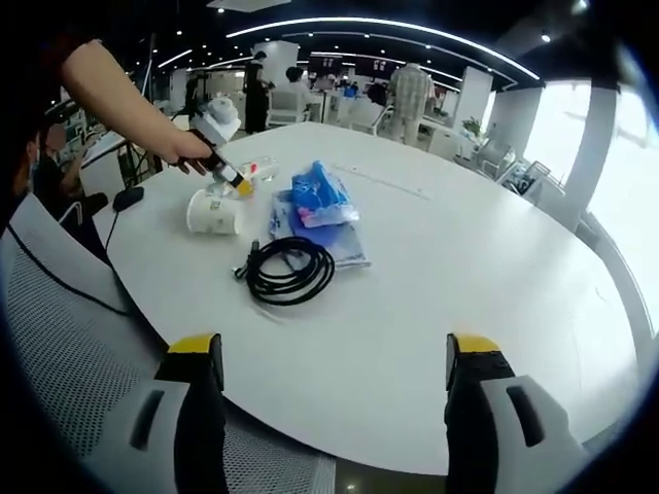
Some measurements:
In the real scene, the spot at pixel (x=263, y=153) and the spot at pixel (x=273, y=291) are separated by 540 millimetres, point to point.
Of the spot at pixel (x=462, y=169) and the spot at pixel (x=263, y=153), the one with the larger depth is the spot at pixel (x=462, y=169).
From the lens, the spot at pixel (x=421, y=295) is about 280 millimetres away.
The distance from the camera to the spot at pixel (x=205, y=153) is 289 millimetres.
